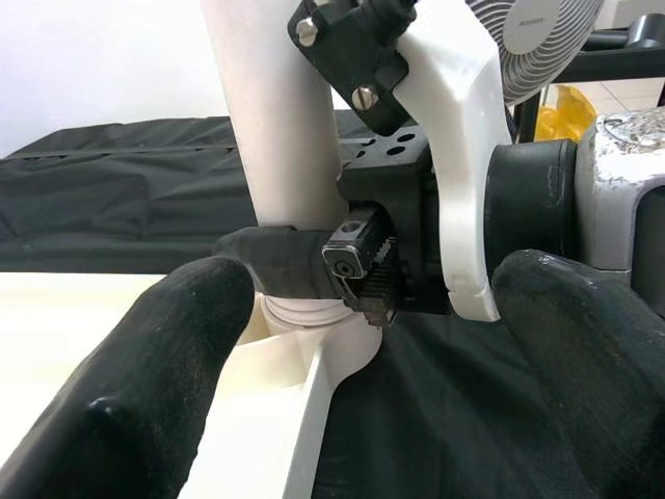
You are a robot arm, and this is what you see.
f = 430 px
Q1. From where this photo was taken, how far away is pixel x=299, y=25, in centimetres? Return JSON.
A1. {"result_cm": 10.0}

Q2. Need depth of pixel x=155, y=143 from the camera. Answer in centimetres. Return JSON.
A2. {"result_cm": 49.2}

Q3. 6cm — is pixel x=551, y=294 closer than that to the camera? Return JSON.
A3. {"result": false}

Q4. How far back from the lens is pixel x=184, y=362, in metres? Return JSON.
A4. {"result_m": 0.066}

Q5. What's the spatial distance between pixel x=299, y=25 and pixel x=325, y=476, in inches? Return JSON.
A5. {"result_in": 6.2}

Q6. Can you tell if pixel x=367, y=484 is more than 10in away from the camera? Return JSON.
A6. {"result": false}

